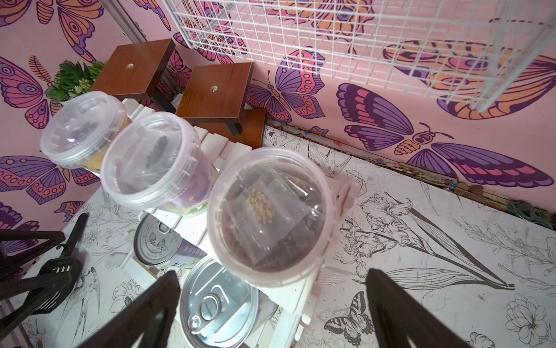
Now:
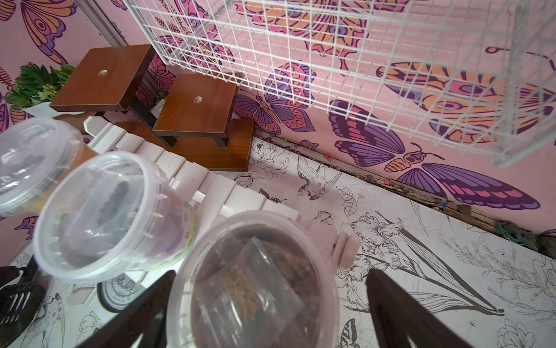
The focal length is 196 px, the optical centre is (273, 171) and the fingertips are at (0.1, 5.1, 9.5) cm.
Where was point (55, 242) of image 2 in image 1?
[114, 181]
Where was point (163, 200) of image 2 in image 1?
[196, 149]
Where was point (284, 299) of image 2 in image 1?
[295, 207]
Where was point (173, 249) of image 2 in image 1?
[201, 198]
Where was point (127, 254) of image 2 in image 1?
[169, 188]
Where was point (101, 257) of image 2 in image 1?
[151, 186]
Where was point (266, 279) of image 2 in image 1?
[280, 195]
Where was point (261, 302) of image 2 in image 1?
[276, 210]
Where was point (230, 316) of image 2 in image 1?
[253, 221]
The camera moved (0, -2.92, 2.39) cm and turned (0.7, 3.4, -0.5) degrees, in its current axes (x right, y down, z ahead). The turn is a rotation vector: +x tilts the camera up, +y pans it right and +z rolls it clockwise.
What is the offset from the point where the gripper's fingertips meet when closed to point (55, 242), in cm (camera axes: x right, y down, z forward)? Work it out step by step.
Match in image 1: (114, 181)
Lens distortion: small
With the camera's turn undone = (114, 181) rotated by (-0.7, -3.4, 0.5) degrees = (93, 182)
Shift in y = 182 − 242 = -60 px
Pixels from centre = 182 − 171 = 11 px
Depth = (focal length × move down − pixels from centre × move ahead) ÷ shift = (196 × (-2.92) − 11 × 2.39) ÷ (-60) = (-572.32 − 26.29) ÷ (-60) = -598.61 ÷ (-60) = 10.0 cm
Right of the camera ≈ -11.1 cm
Down from the camera ≈ 3.4 cm
From the fingertips = (right, down, depth) − fingertips = (-11.1, 3.4, 10.0) − (0.1, 5.1, 9.5) = (-11.2, -1.7, 0.5) cm
If I closed now, would that point be between the fingertips? no
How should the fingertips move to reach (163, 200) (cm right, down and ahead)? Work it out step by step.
Match in image 1: (196, 149)
Lens distortion: small, but non-square pixels can throw off triangulation
Estimated depth ≈ 11.2 cm
Right of the camera = (x − centre x) × depth ÷ focal length = (163 − 273) × 11.2 ÷ 196 = -6.3 cm
Down from the camera = (y − centre y) × depth ÷ focal length = (200 − 171) × 11.2 ÷ 196 = 1.7 cm
From the fingertips = (right, down, depth) − fingertips = (-6.3, 1.7, 11.2) − (0.1, 5.1, 9.5) = (-6.4, -3.4, 1.7) cm
If I closed now, would that point be between the fingertips? no
